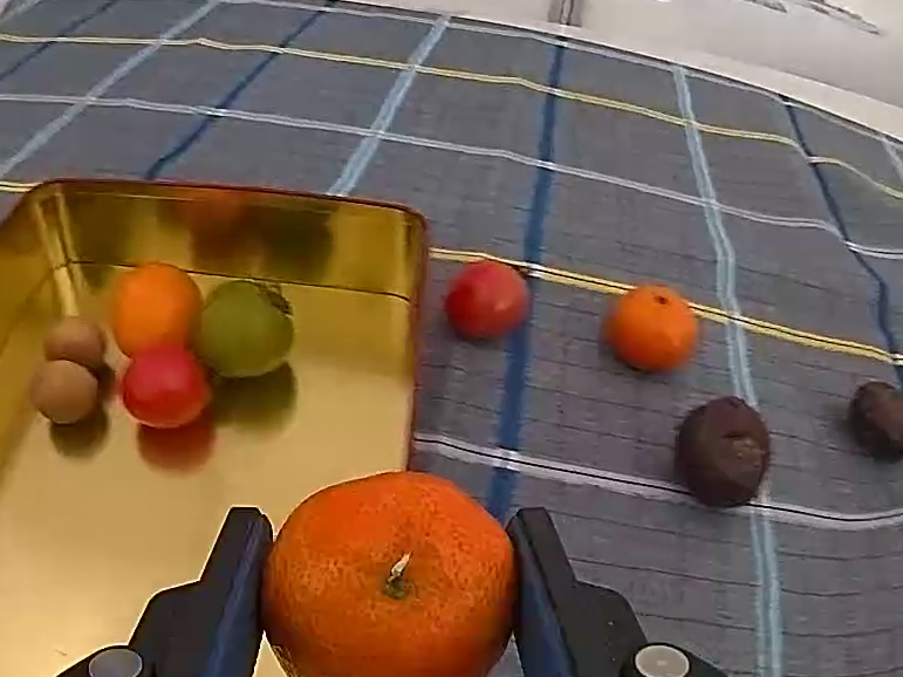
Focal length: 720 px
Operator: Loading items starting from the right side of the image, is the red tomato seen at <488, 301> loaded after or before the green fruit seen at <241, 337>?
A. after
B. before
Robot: B. before
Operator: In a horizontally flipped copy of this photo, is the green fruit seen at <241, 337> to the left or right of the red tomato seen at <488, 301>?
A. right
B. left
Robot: A. right
